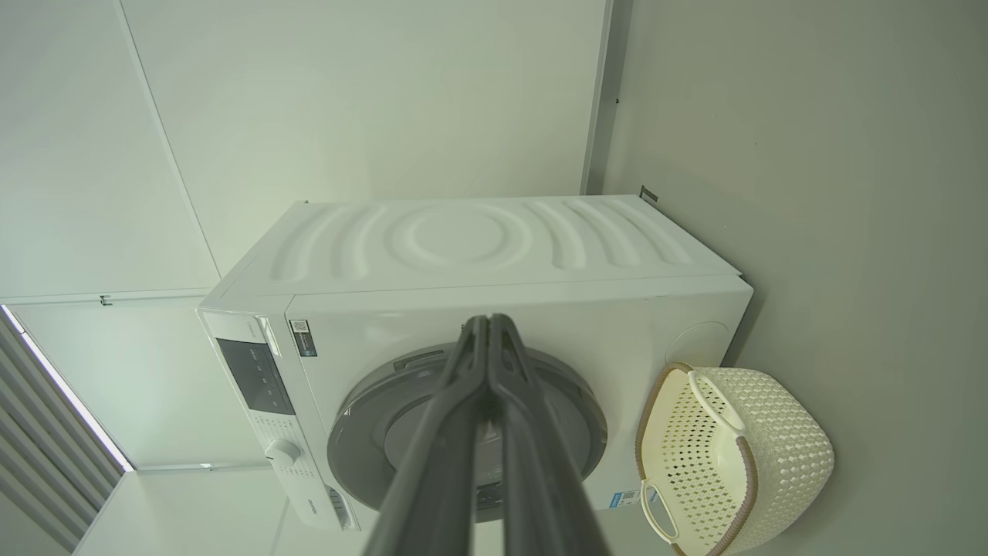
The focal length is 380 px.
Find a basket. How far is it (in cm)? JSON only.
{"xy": [779, 432], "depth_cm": 46.7}
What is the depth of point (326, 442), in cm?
65.3
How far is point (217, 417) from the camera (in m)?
1.371
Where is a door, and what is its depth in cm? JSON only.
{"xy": [370, 410], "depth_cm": 57.8}
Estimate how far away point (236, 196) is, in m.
1.058
